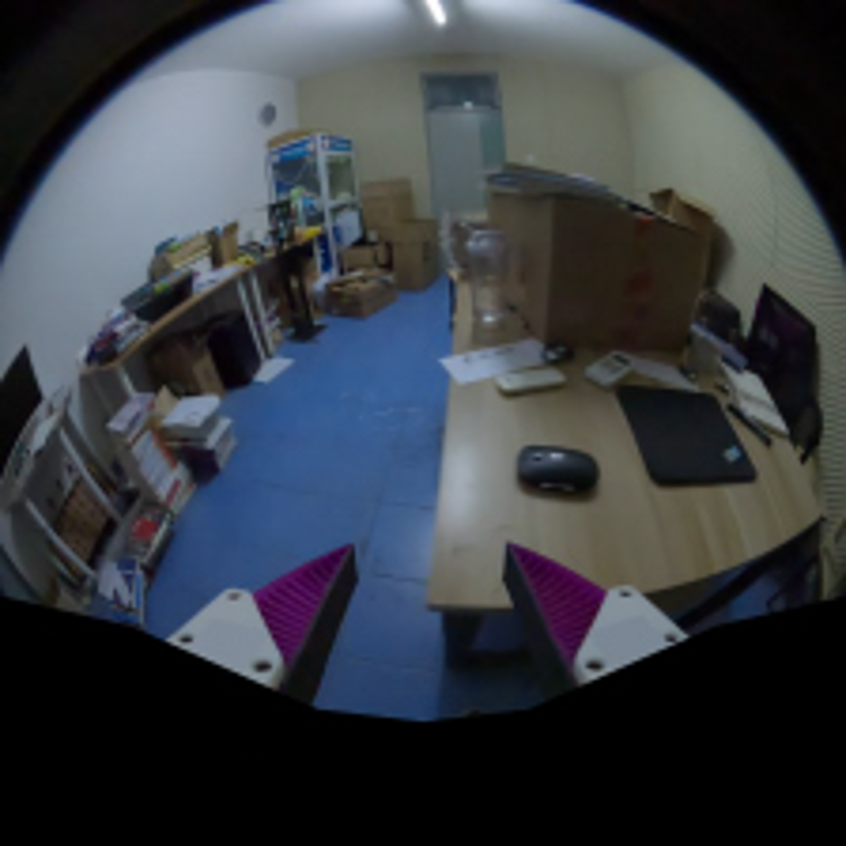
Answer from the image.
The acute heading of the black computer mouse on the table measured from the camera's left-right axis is 15°.
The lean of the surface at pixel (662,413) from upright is 90°.
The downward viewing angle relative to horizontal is 41°.
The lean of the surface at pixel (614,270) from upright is 0°.
